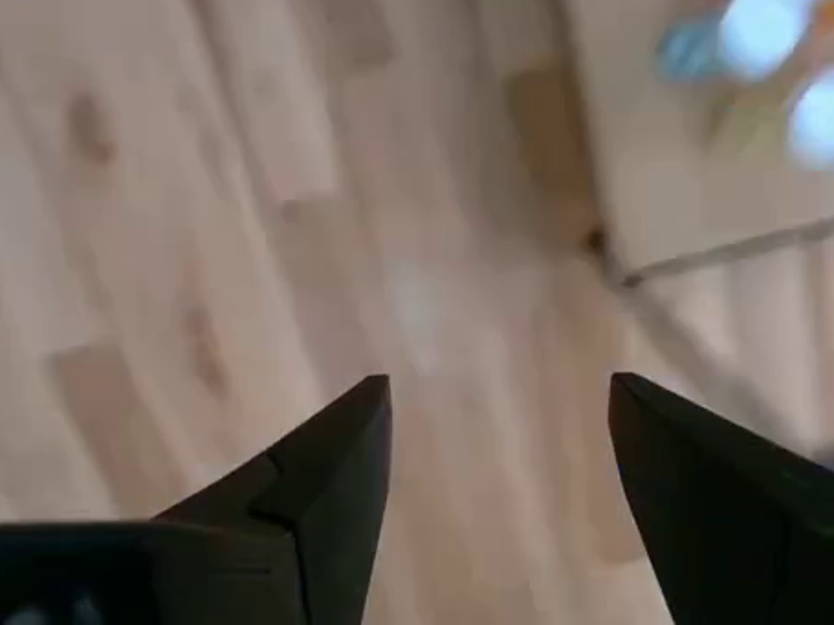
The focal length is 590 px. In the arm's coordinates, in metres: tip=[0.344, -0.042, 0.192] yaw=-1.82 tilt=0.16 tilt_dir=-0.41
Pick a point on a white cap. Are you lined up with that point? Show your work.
White cap: at (831, 112)
Going straight down, the gripper lands at: (465, 257)
Gap right in the picture: about 0.115 m
Gap up in the picture: about 0.060 m
Picture right, in the arm's axes = (cos(yaw), sin(yaw)) = (cos(-1.82), sin(-1.82)) = (-0.247, -0.969)
Picture up, in the arm's axes = (-sin(yaw), cos(yaw)) = (0.969, -0.247)
Move = gap right * picture right + gap up * picture up = 0.115 * (-0.247, -0.969) + 0.060 * (0.969, -0.247) = (0.030, -0.126) m
New position = tip + move = (0.344, -0.042) + (0.030, -0.126) = (0.374, -0.168) m
Distance to move = sqrt(0.030^2 + (-0.126)^2) = 0.130 m
Lined up (within 0.02 m)? 0.130 >= 0.02, so no
